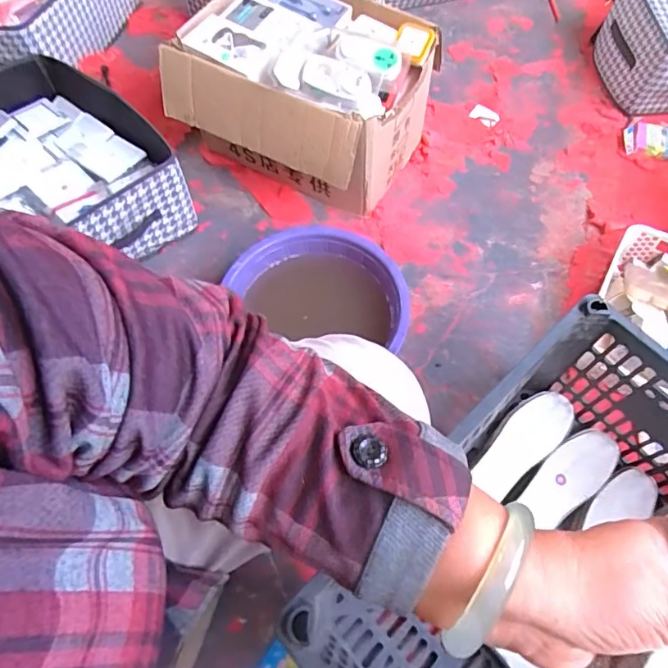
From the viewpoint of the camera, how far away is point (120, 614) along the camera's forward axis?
0.830ft

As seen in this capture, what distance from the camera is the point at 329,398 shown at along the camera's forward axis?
296 mm

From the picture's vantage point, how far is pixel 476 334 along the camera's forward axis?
896 millimetres

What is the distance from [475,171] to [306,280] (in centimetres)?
46.5

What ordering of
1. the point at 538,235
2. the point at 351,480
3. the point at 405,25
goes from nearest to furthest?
the point at 351,480, the point at 405,25, the point at 538,235

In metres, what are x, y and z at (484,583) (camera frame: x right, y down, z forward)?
(0.070, 0.111, 0.246)

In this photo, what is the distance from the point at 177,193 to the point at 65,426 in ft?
2.52

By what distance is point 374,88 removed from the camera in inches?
30.74

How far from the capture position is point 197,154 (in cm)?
108.1

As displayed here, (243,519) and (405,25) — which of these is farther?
(405,25)

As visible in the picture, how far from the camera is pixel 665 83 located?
1.02m

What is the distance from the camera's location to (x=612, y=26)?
3.609 ft

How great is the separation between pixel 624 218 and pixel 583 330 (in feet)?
1.66

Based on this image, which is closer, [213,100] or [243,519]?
[243,519]

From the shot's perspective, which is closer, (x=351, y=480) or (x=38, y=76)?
(x=351, y=480)

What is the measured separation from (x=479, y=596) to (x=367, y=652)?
539 mm

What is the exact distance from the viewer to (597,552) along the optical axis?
0.821 ft

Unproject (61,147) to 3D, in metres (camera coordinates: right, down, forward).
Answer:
(-0.527, -0.371, 1.028)

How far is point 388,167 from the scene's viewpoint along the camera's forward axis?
3.147 feet

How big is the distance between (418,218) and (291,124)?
32.9cm

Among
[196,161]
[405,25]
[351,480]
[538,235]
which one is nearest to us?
[351,480]

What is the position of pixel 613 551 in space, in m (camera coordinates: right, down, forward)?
(0.134, 0.102, 0.250)

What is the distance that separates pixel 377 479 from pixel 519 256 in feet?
2.64
